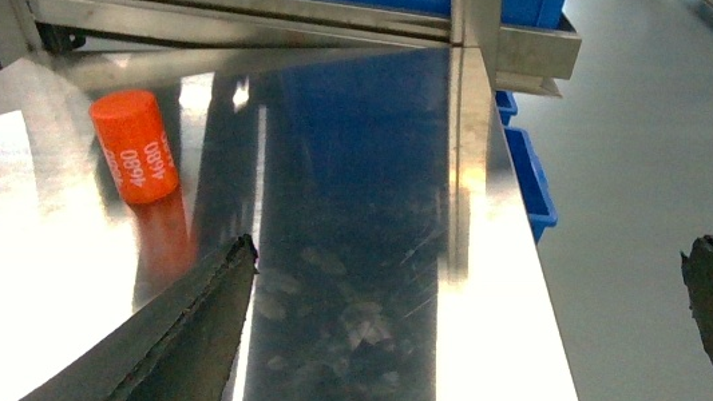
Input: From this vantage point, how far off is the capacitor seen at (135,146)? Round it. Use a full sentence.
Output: The depth of the capacitor seen at (135,146) is 41 centimeters.
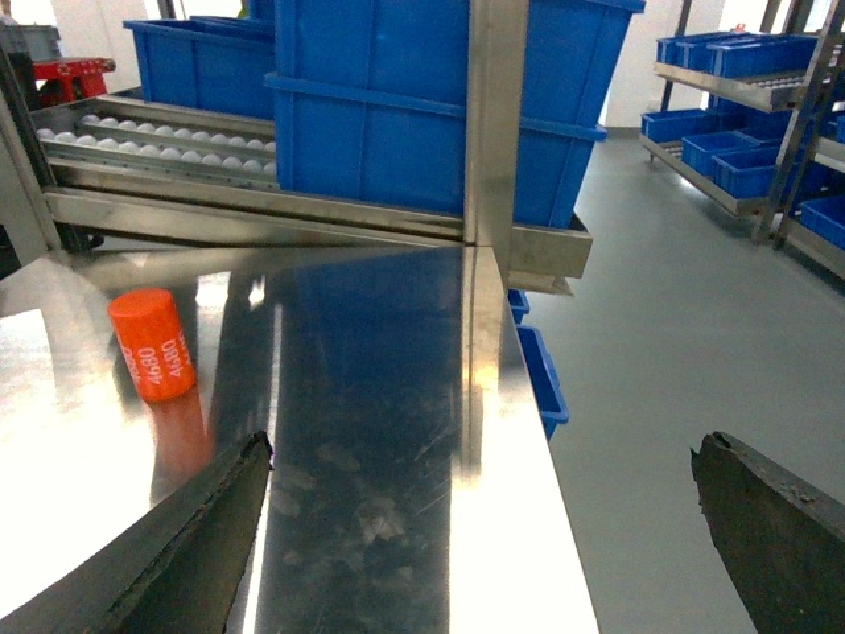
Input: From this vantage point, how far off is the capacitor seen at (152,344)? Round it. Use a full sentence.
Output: The depth of the capacitor seen at (152,344) is 41 centimeters.
